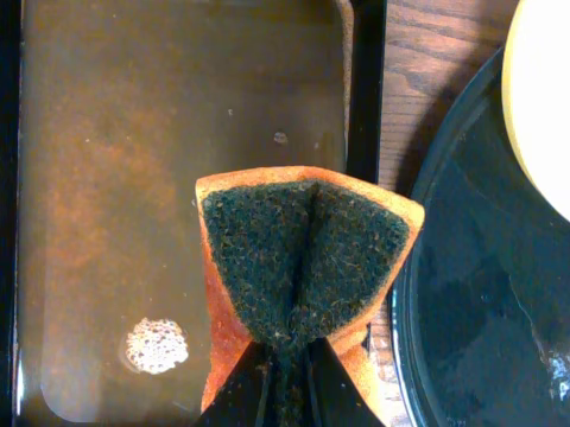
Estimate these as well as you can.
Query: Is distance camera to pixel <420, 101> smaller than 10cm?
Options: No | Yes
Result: No
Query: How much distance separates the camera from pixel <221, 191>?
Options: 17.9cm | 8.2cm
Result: 8.2cm
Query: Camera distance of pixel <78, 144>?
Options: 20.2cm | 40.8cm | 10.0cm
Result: 20.2cm
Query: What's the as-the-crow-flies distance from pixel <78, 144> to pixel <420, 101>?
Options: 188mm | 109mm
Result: 188mm
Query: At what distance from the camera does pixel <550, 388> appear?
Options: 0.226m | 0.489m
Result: 0.226m
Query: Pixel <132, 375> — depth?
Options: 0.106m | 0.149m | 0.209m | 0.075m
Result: 0.209m
